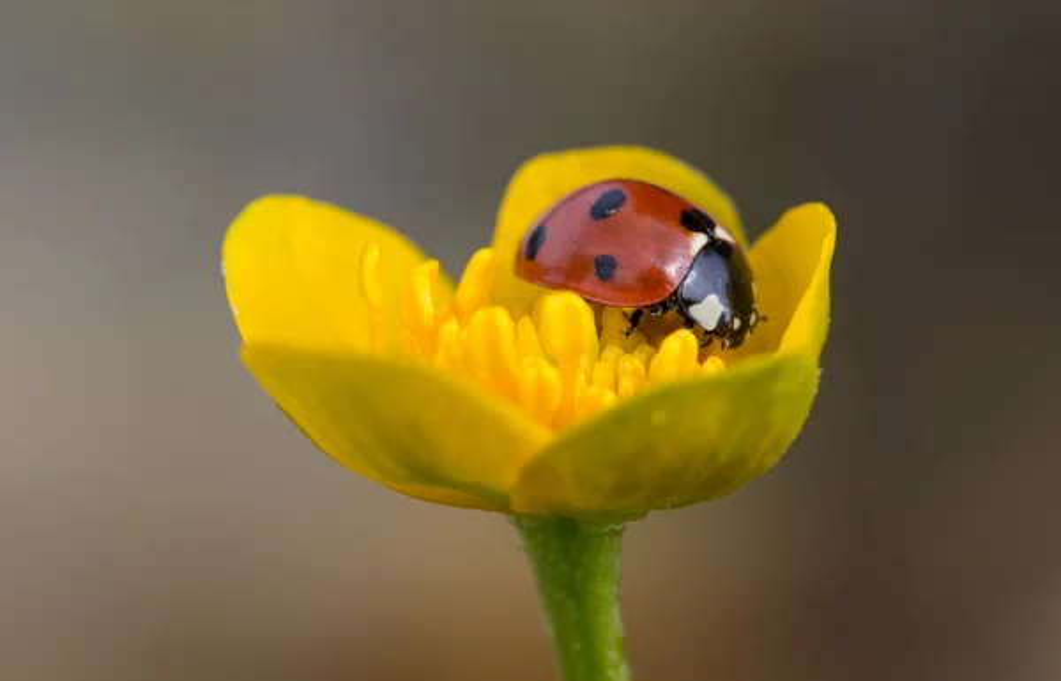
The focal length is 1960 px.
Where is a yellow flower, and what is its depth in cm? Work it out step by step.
Position in the image: (526, 354)
Opposite edges: (239, 328), (812, 381)
Apparent size = sqrt((812 - 239)^2 + (381 - 328)^2) = 575 px
Real size: about 1.5 cm
Depth = focal length * real size / apparent size = 1960 * 1.5 / 575 = 5.1 cm
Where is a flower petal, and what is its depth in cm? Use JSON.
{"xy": [400, 423], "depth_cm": 4.7}
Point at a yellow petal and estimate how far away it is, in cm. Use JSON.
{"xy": [674, 443], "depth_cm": 4.7}
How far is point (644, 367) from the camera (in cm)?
5.4
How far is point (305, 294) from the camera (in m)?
0.058
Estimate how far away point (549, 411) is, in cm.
5.1
